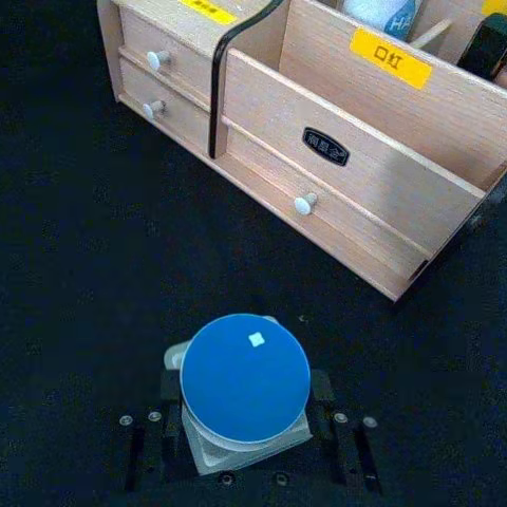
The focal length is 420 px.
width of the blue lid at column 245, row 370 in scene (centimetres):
4.6
